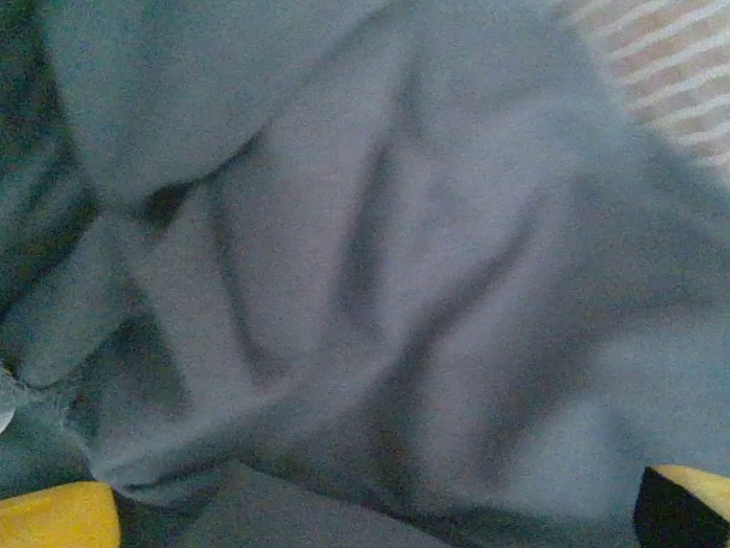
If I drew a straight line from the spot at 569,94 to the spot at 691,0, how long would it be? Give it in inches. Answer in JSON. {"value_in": 2.1}
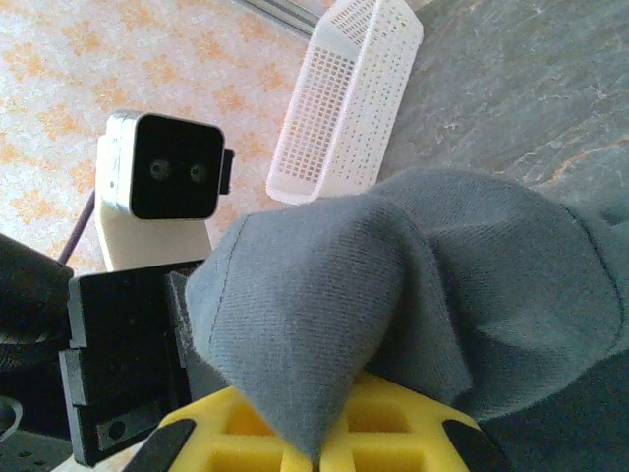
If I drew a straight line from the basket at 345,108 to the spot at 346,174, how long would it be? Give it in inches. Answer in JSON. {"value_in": 3.5}
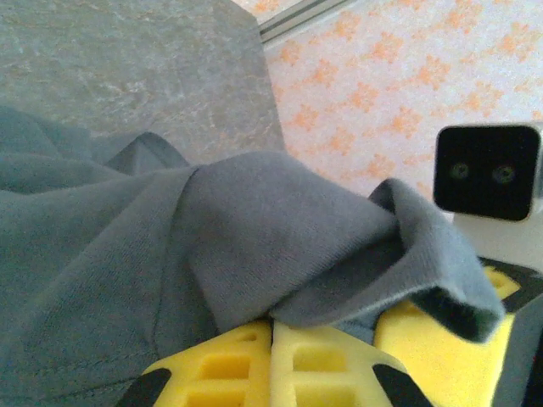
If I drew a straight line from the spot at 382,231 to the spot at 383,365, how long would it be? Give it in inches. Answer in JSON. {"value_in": 1.2}
